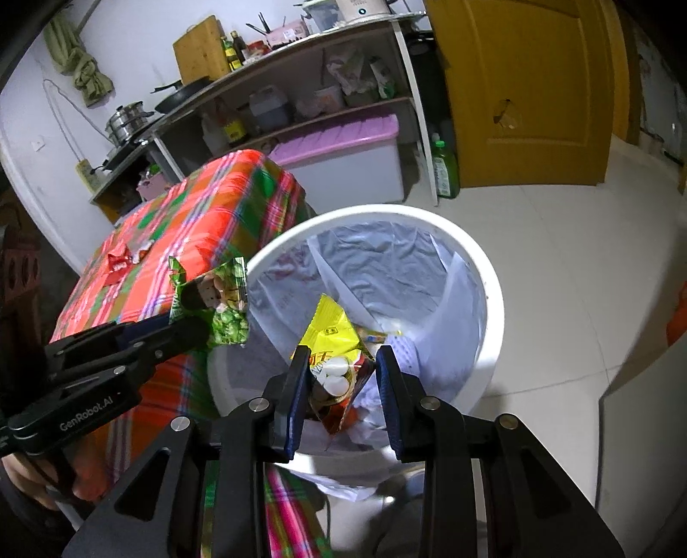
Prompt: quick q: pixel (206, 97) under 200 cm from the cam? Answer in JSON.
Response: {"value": true}

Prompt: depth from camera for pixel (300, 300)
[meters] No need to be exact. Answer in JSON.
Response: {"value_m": 0.31}

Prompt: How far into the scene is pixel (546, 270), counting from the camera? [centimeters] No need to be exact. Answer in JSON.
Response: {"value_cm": 64}

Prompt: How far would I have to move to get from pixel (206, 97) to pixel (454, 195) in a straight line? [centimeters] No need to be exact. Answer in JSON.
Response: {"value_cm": 108}

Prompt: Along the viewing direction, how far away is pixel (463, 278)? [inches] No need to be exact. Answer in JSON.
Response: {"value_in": 8}

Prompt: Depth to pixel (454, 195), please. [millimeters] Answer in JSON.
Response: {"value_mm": 952}

